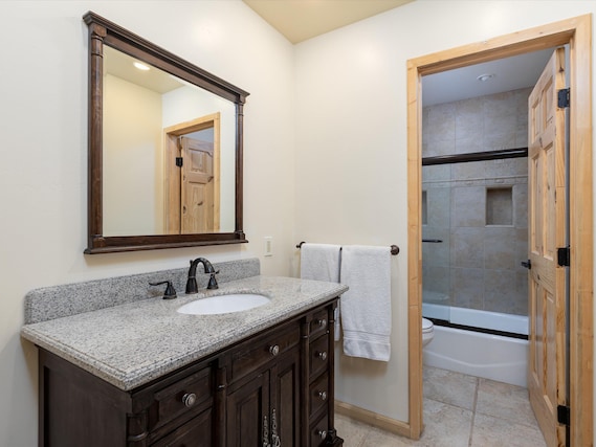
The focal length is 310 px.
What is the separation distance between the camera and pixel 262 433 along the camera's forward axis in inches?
43.2

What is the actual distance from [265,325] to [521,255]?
9.71 feet

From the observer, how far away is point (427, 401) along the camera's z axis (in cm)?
210

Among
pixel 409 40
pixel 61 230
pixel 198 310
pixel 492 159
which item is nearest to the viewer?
pixel 61 230

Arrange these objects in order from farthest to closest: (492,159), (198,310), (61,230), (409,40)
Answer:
(492,159)
(409,40)
(198,310)
(61,230)

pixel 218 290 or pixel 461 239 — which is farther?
pixel 461 239

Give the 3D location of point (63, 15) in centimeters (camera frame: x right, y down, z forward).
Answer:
(-80, -71, 110)

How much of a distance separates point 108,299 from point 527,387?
107 inches

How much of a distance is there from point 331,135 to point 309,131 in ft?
0.59

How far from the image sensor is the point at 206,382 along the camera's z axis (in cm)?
90

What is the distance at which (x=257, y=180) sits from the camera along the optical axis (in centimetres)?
193

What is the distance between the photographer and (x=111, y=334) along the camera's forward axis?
901 millimetres

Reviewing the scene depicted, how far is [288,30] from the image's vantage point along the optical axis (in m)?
2.08

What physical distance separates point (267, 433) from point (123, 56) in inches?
60.5

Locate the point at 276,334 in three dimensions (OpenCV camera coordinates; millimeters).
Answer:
(-79, 405, 1146)

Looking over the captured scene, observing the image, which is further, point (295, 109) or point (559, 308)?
point (295, 109)

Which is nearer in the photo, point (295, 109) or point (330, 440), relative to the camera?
point (330, 440)

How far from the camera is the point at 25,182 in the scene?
103cm

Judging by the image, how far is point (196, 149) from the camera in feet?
5.13

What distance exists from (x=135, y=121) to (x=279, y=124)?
0.98 metres

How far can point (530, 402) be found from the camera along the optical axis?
2.02 metres

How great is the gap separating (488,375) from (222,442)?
2.27 metres

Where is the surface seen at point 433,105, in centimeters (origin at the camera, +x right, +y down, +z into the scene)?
(144, -126, 328)
